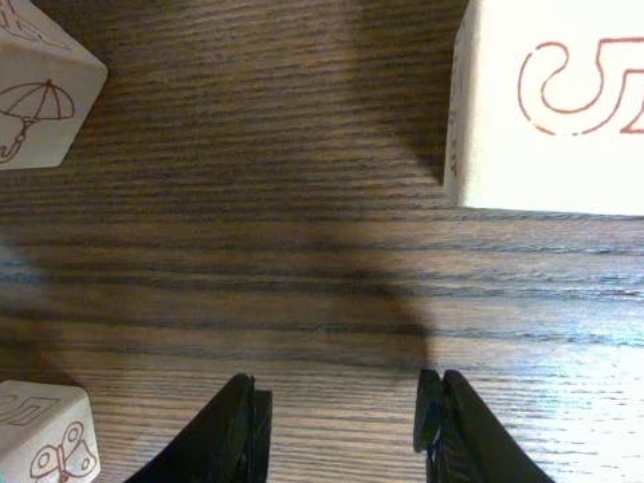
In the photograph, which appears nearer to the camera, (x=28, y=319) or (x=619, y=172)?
(x=619, y=172)

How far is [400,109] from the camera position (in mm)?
96

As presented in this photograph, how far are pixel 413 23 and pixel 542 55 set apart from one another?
0.125 feet

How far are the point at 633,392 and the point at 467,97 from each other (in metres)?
0.082

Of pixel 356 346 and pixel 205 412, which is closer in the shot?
pixel 205 412

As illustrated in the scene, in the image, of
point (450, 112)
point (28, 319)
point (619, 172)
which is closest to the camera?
point (619, 172)

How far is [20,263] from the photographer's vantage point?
0.124 m

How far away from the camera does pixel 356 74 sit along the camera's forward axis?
96 mm

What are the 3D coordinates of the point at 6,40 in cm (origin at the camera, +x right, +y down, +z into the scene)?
(-5.8, -3.7, 7.9)

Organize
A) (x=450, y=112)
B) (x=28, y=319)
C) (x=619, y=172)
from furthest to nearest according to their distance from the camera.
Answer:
(x=28, y=319) → (x=450, y=112) → (x=619, y=172)

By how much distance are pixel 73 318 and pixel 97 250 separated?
0.076 feet

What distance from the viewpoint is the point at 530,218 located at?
95 mm

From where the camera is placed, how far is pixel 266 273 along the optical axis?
110mm

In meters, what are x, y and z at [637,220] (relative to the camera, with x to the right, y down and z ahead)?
(0.066, -0.004, 0.091)

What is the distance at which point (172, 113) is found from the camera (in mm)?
106

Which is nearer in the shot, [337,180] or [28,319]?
[337,180]

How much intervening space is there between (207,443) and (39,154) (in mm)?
85

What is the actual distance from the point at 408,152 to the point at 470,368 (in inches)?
2.11

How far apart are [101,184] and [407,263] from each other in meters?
0.081

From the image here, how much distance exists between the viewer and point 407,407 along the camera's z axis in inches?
4.34

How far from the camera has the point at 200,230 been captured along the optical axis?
4.35 inches

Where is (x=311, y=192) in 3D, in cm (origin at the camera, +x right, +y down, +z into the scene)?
(-0.2, -1.2, 10.3)

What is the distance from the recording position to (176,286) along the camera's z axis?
115mm
